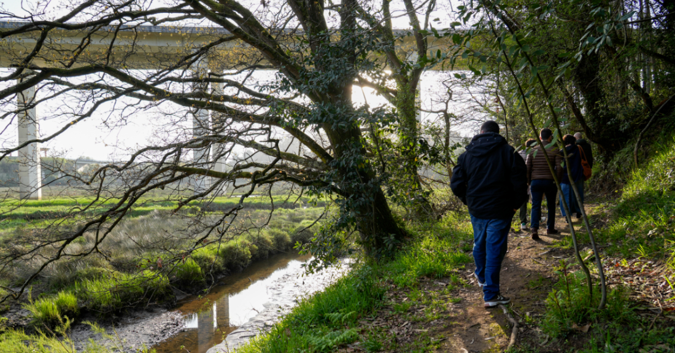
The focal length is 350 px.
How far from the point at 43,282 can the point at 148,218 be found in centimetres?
761

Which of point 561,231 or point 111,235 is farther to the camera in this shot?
point 111,235

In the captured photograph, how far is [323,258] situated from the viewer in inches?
257

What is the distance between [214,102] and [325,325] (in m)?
4.97

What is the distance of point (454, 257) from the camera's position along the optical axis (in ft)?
19.1

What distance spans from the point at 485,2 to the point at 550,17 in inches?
164

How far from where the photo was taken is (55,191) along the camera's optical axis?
6.59m

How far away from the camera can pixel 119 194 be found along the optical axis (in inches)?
276

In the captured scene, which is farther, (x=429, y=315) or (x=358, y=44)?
(x=358, y=44)

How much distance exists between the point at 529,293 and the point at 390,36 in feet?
22.8

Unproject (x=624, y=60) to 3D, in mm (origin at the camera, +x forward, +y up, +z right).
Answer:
(7148, 2363, 5858)

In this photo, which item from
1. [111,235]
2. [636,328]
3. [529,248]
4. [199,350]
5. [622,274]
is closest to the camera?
[636,328]

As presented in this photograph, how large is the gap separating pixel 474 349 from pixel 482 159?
1.96m

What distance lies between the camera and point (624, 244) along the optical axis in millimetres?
4516

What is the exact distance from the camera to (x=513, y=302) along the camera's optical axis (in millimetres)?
3980

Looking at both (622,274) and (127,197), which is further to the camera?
(127,197)

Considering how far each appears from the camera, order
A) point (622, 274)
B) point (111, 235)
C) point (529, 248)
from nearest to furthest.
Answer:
point (622, 274) < point (529, 248) < point (111, 235)

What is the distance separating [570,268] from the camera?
433 centimetres

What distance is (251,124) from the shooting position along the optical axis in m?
6.63

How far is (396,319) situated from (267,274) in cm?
831

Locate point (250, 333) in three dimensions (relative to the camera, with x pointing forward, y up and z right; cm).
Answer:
(721, -323, -180)

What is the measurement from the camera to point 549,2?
108 inches

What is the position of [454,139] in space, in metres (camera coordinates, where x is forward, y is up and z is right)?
(11.41, 1.22, 3.80)
